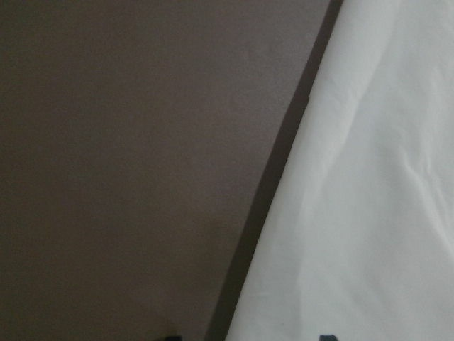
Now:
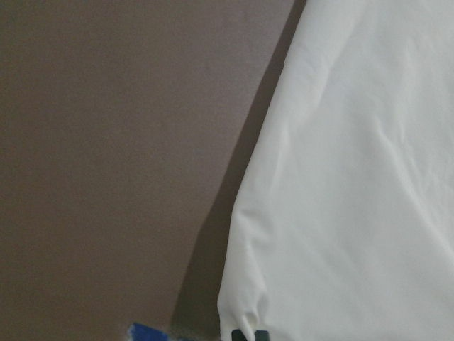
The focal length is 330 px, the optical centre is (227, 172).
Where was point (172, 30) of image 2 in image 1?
[197, 65]
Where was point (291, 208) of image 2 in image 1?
[316, 247]
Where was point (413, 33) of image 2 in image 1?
[439, 60]
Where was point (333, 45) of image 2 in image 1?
[358, 76]
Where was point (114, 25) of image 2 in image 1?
[138, 61]
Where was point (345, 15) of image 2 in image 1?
[371, 44]
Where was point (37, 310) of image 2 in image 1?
out of view
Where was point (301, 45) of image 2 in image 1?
[327, 77]
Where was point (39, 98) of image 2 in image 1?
[61, 139]
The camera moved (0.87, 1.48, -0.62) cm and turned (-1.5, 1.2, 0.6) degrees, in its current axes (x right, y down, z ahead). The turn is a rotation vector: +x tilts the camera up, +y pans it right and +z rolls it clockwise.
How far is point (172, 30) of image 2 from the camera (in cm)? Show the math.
Match in image 1: (197, 65)
Lens distortion: small
Corrected for the turn = (197, 65) rotated by (1.5, -1.2, -0.6) degrees = (189, 55)
Disparity in y = 55 − 30 = 25 px
Pixels from centre = 55 − 172 = -117 px
Depth = (focal length × move down − pixels from centre × move ahead) ÷ disparity = (330 × 1.48 − (-117) × (-0.62)) ÷ 25 = (488.4 − 72.54) ÷ 25 = 415.86 ÷ 25 = 16.6 cm
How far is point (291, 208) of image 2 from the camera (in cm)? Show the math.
Match in image 1: (316, 247)
Lens distortion: small
Corrected for the turn = (316, 247) rotated by (1.5, -1.2, -0.6) degrees = (309, 237)
Disparity in y = 237 − 208 = 29 px
Pixels from centre = 237 − 172 = 65 px
Depth = (focal length × move down − pixels from centre × move ahead) ÷ disparity = (330 × 1.48 − 65 × (-0.62)) ÷ 29 = (488.4 − (-40.3)) ÷ 29 = 528.7 ÷ 29 = 18.2 cm
